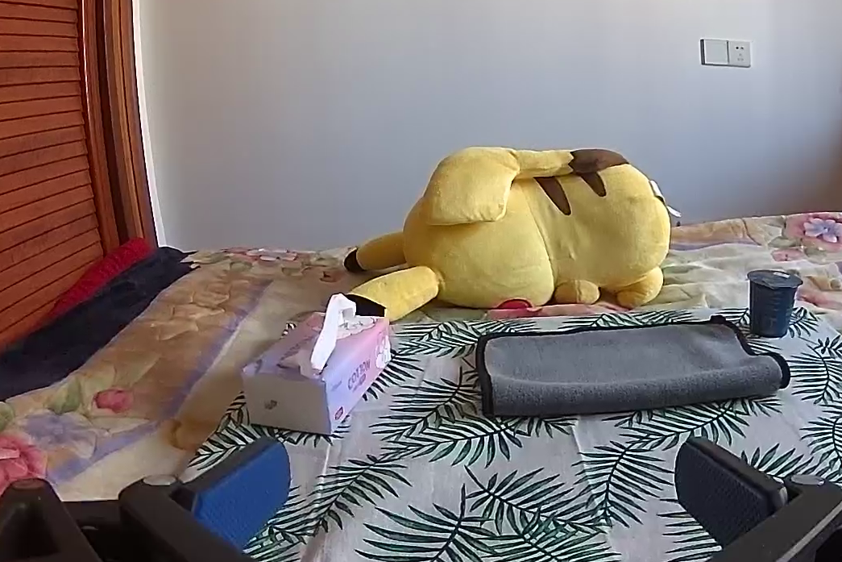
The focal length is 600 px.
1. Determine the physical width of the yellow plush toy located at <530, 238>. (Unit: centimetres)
about 21.3 cm
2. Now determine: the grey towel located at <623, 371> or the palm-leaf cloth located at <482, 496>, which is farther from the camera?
the grey towel
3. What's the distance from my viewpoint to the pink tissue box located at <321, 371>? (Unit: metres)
about 0.472 m
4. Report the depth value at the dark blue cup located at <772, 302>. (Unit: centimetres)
about 61.5 cm
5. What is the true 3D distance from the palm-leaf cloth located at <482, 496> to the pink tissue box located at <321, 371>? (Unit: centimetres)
about 16.9 cm
